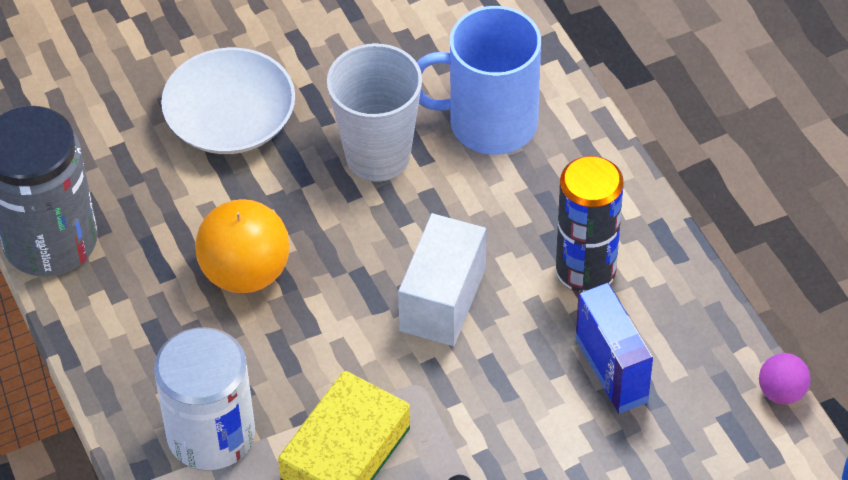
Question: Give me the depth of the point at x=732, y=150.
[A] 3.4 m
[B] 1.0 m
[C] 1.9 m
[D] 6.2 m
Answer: A

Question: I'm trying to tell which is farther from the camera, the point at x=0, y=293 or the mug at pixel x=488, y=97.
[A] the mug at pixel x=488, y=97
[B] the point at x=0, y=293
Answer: B

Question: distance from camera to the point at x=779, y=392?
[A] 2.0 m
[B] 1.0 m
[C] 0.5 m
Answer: A

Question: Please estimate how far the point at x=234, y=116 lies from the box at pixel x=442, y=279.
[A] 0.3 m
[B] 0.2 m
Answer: A

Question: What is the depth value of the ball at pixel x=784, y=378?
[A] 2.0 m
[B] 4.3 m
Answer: A

